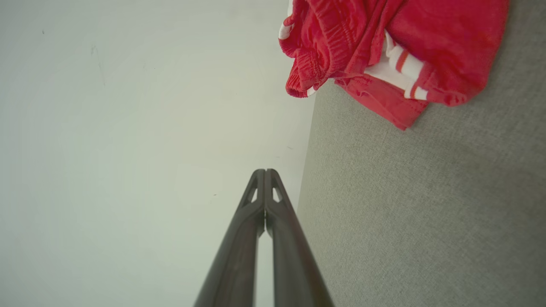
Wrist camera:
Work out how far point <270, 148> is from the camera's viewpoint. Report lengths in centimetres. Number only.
62.4
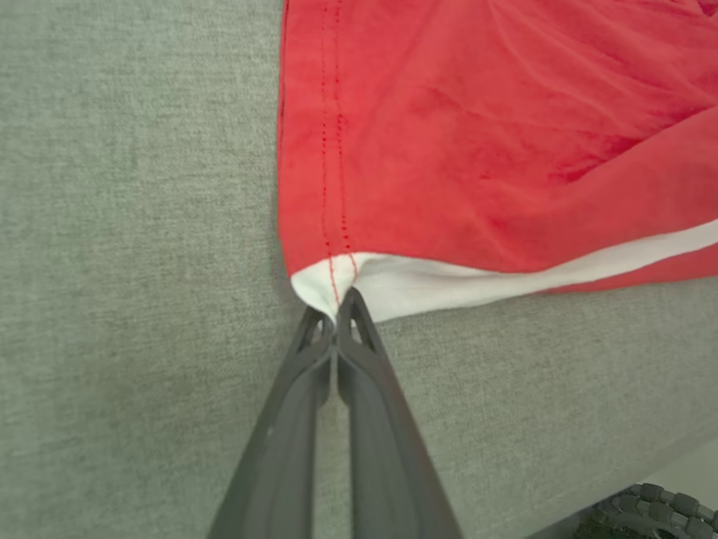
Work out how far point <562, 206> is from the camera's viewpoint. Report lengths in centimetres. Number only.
12.7
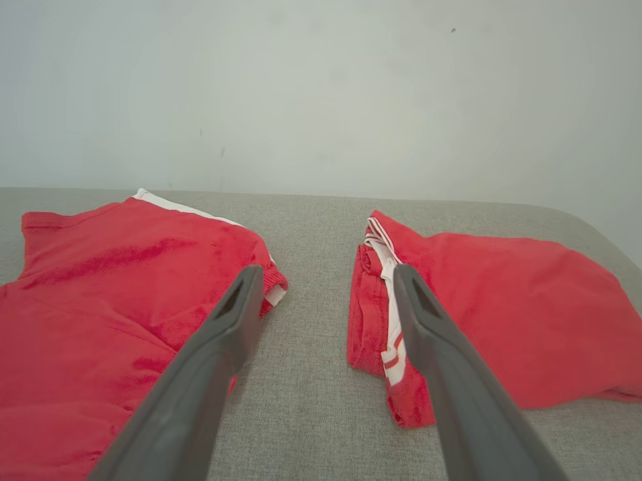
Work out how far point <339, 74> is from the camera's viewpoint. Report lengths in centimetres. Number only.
50.3
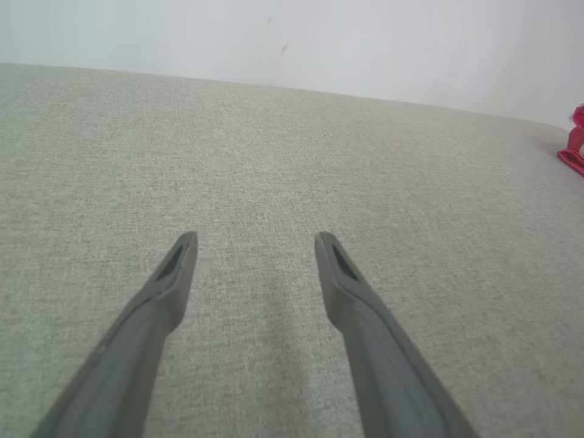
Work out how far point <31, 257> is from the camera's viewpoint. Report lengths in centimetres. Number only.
10.9
